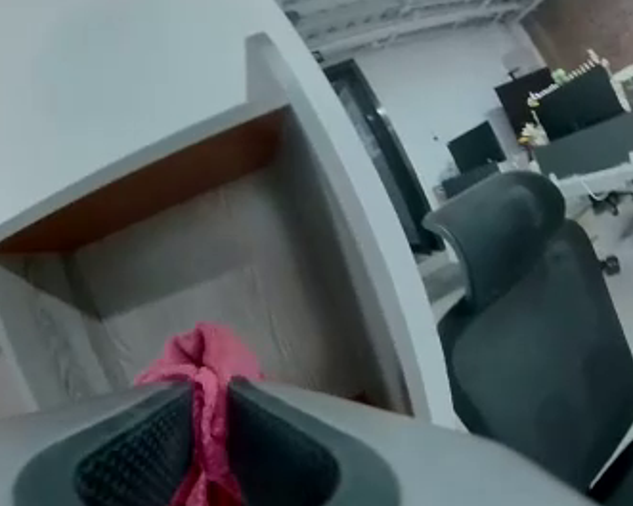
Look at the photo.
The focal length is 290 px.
1. Tell me if pixel (33, 147) is beyond 0.4 ft from the camera. Yes or no?
yes
2. Tell me if pixel (450, 39) is beyond 7.3 ft from the camera. Yes or no?
yes
3. Tell me if pixel (404, 79) is beyond 4.4 ft from the camera. Yes or no?
yes
4. Tell me if pixel (423, 102) is beyond 6.3 ft from the camera. Yes or no?
yes
